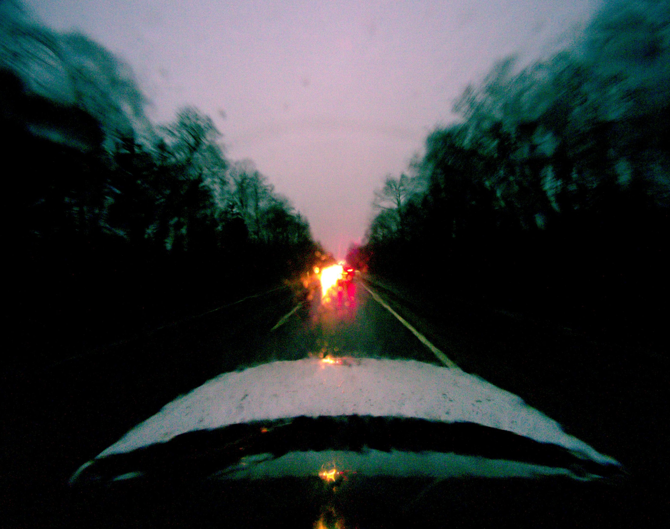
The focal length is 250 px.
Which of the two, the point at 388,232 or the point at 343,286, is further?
the point at 388,232

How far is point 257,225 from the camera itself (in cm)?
4197

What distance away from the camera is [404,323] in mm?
6557

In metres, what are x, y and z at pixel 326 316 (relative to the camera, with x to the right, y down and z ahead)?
(-0.40, 1.58, 7.53)

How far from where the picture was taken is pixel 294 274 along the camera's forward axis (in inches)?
2153

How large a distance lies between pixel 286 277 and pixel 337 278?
23460mm

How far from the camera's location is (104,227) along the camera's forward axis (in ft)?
57.0

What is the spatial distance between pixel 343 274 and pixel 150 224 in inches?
605

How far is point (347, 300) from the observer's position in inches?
952

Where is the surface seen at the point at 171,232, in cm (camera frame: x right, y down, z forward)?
(-1178, -209, 1757)

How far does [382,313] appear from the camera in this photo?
25.8ft

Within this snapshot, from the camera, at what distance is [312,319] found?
7156mm

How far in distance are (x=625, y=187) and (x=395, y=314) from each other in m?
14.0

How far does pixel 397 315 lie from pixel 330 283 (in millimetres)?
16909

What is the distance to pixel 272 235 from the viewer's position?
155 feet

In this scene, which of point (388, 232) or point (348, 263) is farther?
point (388, 232)

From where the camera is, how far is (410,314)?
786 centimetres

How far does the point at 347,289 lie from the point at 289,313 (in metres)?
16.2

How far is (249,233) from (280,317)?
3459 cm

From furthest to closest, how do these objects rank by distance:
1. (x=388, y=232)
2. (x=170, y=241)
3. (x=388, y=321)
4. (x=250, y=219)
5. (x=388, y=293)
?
1. (x=388, y=232)
2. (x=250, y=219)
3. (x=170, y=241)
4. (x=388, y=293)
5. (x=388, y=321)

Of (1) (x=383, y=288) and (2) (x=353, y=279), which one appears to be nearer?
(1) (x=383, y=288)

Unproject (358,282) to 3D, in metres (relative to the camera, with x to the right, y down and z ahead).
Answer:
(1.84, 1.89, 24.05)

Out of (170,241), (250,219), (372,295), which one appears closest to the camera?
(372,295)
